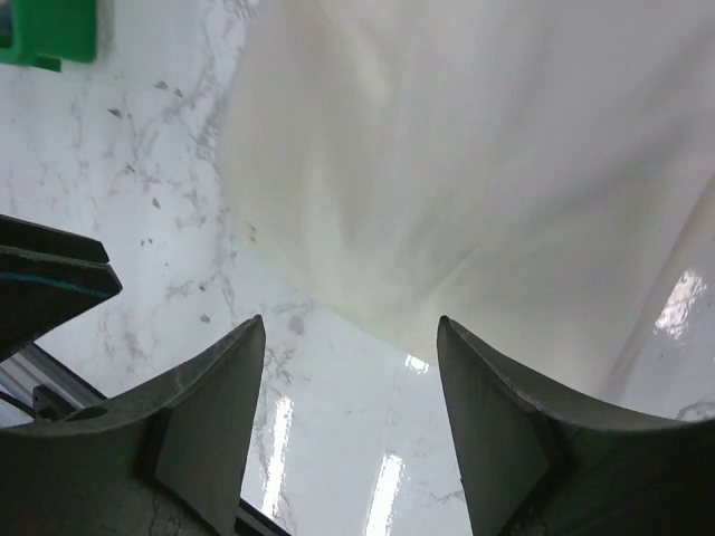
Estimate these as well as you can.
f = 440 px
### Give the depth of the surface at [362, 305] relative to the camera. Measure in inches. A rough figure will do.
~11 inches.

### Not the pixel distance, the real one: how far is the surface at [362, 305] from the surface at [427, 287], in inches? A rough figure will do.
~2 inches.

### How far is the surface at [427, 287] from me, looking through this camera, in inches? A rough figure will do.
~10 inches.

